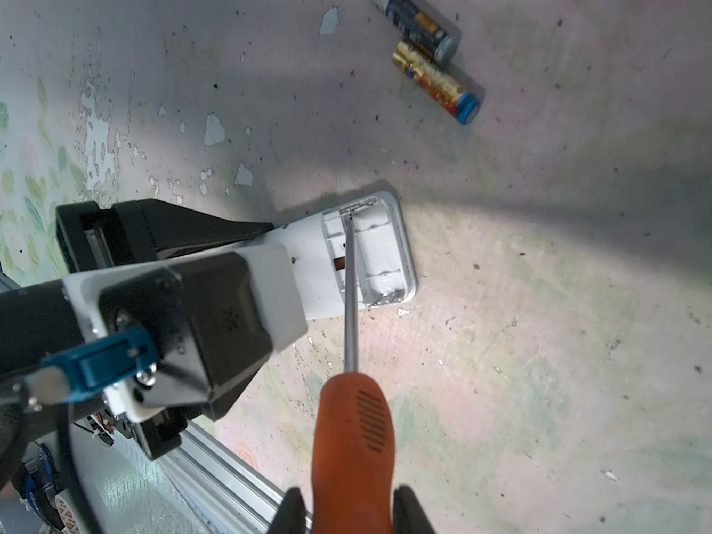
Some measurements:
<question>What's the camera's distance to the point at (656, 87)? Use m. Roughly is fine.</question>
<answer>The depth is 0.13 metres.</answer>
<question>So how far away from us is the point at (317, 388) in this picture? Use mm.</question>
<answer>Somewhere near 237 millimetres.</answer>
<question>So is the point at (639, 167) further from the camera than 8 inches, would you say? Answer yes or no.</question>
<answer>no</answer>
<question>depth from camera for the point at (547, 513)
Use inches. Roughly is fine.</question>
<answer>Close to 7 inches.</answer>
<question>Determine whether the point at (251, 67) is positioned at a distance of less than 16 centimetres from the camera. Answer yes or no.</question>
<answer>no</answer>
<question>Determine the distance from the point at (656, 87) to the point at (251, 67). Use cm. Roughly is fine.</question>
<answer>About 19 centimetres apart.</answer>
